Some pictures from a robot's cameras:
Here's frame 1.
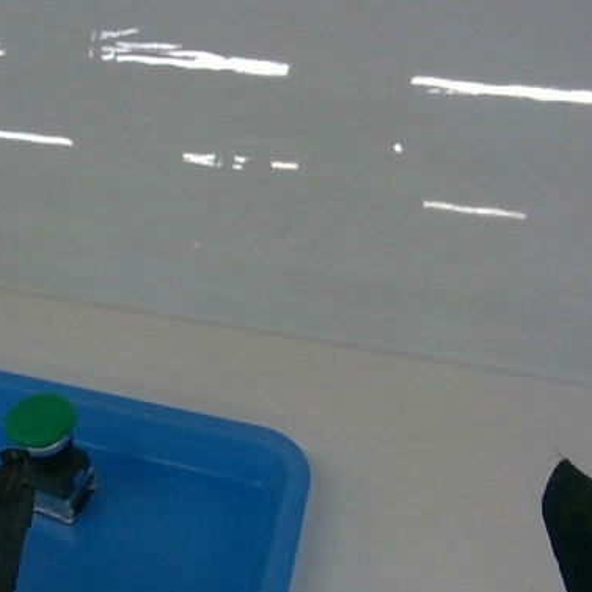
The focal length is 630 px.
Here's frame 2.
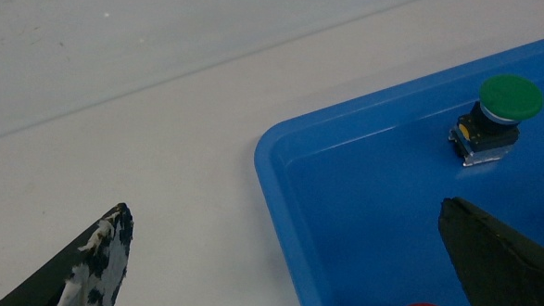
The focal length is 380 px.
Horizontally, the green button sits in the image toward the right.
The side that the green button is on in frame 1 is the left.
